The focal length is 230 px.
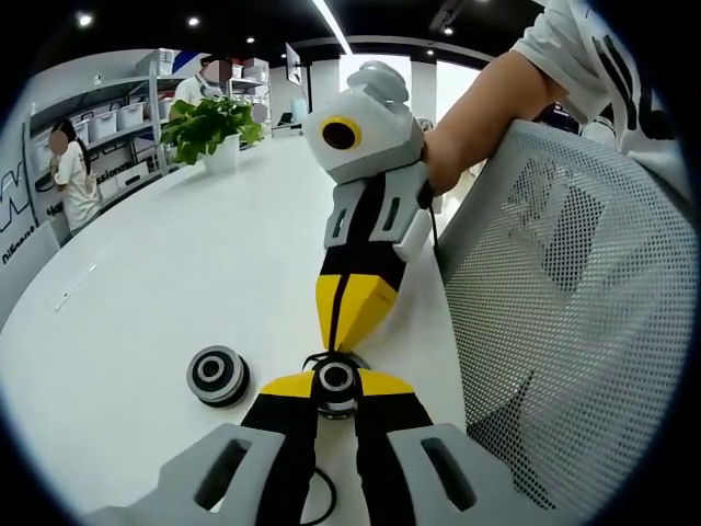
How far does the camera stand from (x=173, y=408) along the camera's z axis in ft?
0.350

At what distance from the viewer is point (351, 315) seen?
5.25 inches

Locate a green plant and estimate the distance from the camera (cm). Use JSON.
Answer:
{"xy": [214, 125], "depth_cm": 54.3}

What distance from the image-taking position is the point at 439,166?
0.617 ft

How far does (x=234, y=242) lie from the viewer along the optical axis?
0.922ft

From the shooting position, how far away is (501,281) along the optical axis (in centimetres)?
17.3

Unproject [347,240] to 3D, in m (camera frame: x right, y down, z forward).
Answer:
(0.001, -0.018, 0.155)

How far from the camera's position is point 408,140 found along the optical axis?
5.03 inches

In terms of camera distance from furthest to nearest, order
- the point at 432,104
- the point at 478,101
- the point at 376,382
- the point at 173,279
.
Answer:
the point at 432,104, the point at 173,279, the point at 478,101, the point at 376,382

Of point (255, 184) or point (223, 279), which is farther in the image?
point (255, 184)

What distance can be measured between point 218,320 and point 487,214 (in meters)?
0.284

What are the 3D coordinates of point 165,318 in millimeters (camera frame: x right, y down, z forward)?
(-176, 50, 173)

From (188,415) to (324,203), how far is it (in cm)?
34.6

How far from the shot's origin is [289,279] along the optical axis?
0.220 meters

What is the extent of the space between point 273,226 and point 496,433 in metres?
0.341

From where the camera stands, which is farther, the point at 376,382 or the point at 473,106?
the point at 473,106

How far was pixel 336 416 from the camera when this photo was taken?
0.374 feet

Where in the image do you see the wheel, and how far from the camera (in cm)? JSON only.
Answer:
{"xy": [334, 378], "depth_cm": 12.7}

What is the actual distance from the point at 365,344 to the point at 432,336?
52mm
